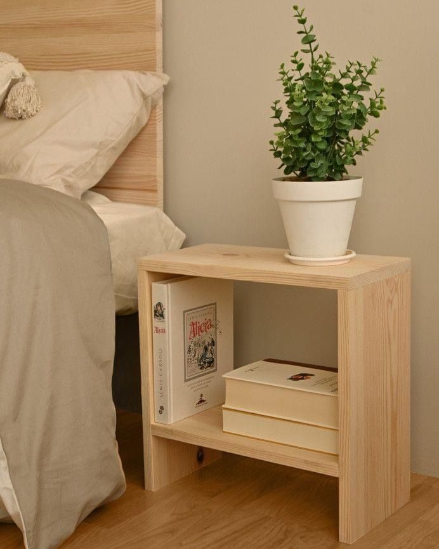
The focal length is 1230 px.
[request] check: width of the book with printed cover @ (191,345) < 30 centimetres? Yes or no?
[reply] yes
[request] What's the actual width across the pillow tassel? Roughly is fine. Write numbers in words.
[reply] six centimetres
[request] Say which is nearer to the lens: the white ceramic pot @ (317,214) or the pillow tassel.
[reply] the white ceramic pot
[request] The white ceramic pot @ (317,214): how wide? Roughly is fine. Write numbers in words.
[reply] twelve centimetres
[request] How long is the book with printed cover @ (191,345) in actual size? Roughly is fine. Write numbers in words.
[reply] twenty-four centimetres
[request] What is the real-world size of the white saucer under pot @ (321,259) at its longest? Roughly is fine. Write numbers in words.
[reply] ten centimetres
